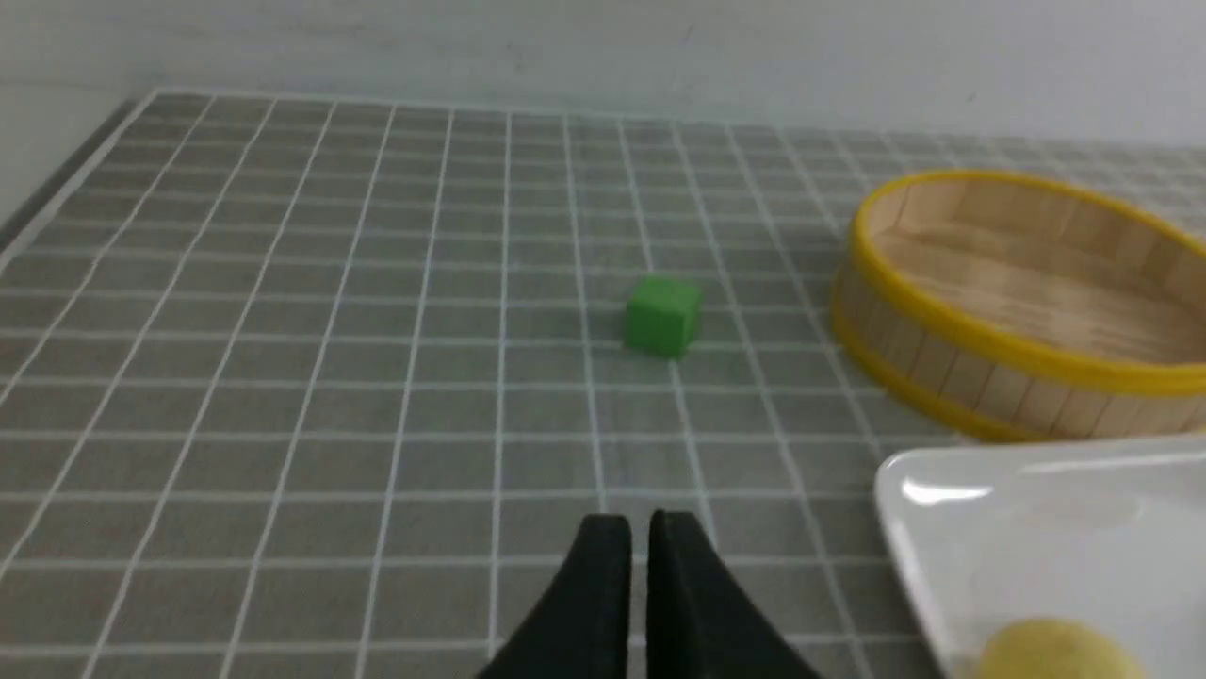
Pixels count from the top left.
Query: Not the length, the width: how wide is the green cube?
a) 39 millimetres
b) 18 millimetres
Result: a)
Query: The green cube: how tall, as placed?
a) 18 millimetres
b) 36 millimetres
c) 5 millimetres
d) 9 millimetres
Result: b)
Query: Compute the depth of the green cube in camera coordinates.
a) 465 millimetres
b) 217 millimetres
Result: a)
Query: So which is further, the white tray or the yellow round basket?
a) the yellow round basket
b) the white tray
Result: a)
